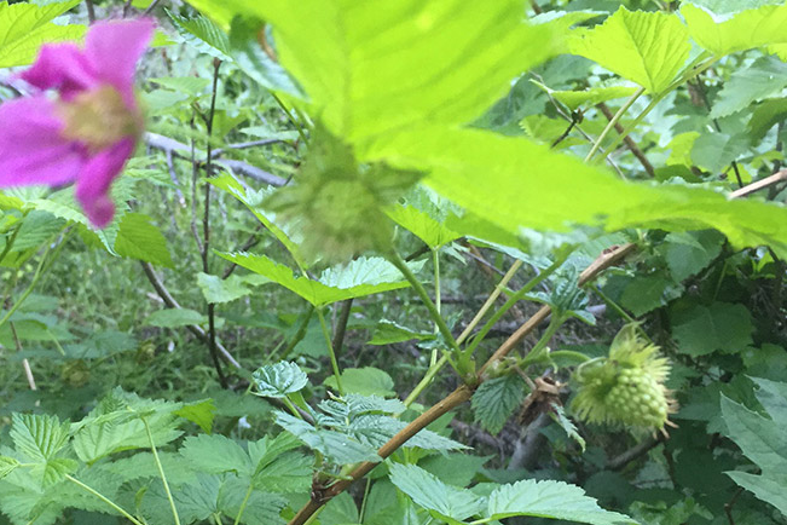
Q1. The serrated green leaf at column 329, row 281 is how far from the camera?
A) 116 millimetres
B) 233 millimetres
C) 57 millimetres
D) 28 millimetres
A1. B) 233 millimetres

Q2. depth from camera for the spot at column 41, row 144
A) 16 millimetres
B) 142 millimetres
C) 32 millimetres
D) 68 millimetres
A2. B) 142 millimetres

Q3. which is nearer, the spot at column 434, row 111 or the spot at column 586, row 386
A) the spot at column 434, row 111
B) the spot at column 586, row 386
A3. A) the spot at column 434, row 111

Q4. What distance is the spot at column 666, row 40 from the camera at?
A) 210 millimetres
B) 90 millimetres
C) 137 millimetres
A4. A) 210 millimetres

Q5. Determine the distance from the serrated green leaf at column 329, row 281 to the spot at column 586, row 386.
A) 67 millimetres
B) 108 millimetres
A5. A) 67 millimetres

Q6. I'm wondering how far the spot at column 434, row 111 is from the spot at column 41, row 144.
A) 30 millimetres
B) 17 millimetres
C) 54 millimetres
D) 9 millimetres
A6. C) 54 millimetres

